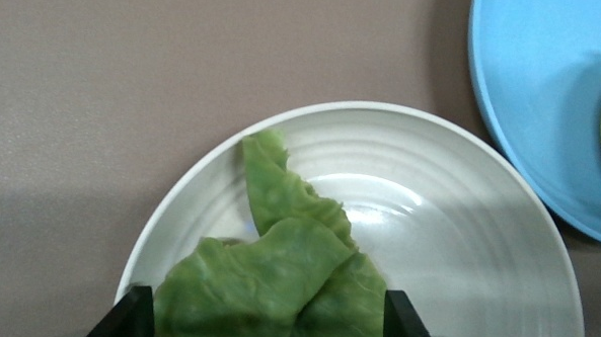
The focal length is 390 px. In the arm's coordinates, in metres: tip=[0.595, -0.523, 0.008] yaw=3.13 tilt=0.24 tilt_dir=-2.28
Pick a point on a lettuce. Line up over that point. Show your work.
Lettuce: at (271, 318)
Where the gripper would land: (269, 308)
Offset right in the picture ≈ 0.000 m
Offset up in the picture ≈ -0.002 m
Picture right, in the arm's axes = (cos(yaw), sin(yaw)) = (cos(3.13), sin(3.13)) = (-1.000, 0.012)
Picture up, in the arm's axes = (-sin(yaw), cos(yaw)) = (-0.012, -1.000)
Move = offset right × picture right + offset up × picture up = 0.000 × (-1.000, 0.012) + (-0.002) × (-0.012, -1.000) = (0.000, 0.002) m
New position = tip + move = (0.595, -0.523) + (0.000, 0.002) = (0.595, -0.521) m
Distance to move = √(0.000² + 0.002²) = 0.002 m
Lined up already (within 0.02 m)? 0.002 < 0.02, so yes
